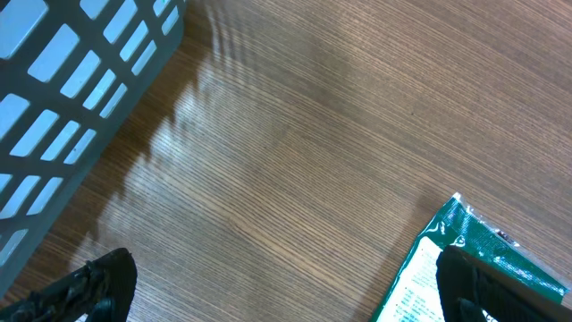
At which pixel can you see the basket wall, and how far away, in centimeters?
[80,80], 15.4 centimeters

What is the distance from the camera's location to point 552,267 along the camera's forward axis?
26.1 centimetres

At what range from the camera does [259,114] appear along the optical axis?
0.846ft

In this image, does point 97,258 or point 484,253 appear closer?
point 97,258

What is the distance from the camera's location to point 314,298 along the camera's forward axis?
0.776 ft

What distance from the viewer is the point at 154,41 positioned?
20.3 centimetres

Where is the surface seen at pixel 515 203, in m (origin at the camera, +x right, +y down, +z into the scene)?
(0.213, 0.039, 0.268)

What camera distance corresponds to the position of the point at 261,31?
10.70 inches

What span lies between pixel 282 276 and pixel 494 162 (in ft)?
0.735

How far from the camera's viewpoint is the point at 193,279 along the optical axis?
0.754ft

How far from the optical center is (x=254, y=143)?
25.3 cm

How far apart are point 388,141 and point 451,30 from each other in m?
0.140

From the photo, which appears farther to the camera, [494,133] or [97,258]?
[494,133]

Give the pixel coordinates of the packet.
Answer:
(473,250)

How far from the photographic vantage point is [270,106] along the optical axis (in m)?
0.260

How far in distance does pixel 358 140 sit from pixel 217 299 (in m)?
0.179

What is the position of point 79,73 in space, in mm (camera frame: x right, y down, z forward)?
(-108, -46, 150)

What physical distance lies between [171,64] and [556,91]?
14.94 inches

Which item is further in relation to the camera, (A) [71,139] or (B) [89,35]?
(A) [71,139]
